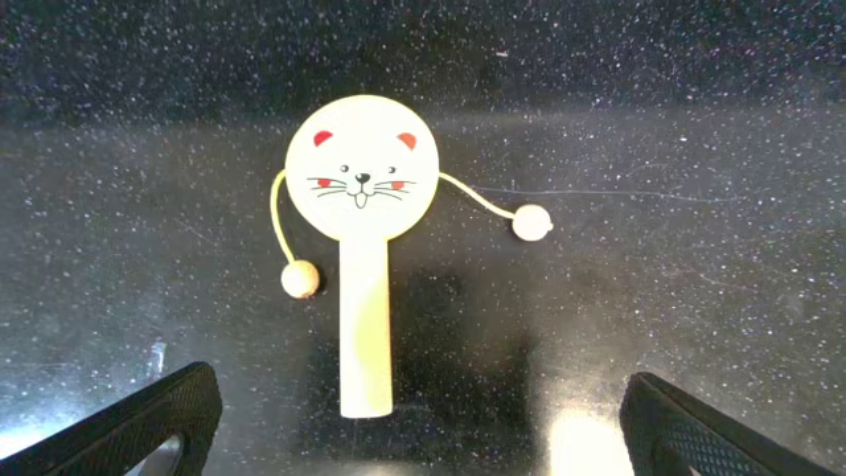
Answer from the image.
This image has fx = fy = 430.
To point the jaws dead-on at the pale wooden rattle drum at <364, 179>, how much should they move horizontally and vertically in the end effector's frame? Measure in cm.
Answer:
1.9 centimetres left / 2.8 centimetres up
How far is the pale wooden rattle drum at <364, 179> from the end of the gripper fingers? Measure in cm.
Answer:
6.3 centimetres
